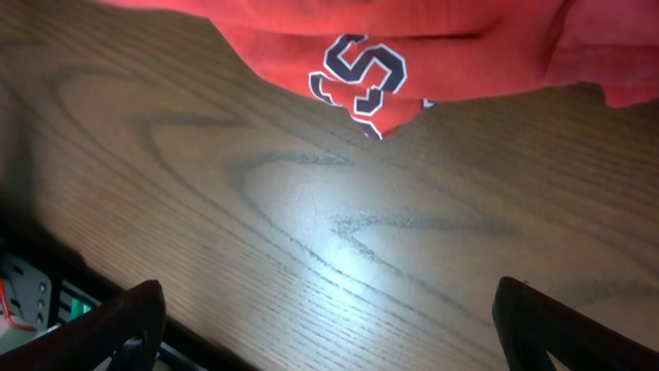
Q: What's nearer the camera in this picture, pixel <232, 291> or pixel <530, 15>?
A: pixel <530, 15>
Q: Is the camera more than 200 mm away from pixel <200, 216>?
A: Yep.
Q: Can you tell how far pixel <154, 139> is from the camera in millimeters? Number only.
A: 280
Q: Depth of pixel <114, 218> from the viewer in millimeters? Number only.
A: 312
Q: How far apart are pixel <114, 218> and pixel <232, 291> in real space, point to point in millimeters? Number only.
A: 136
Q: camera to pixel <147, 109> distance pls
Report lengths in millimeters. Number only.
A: 277
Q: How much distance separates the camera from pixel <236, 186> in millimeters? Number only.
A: 263
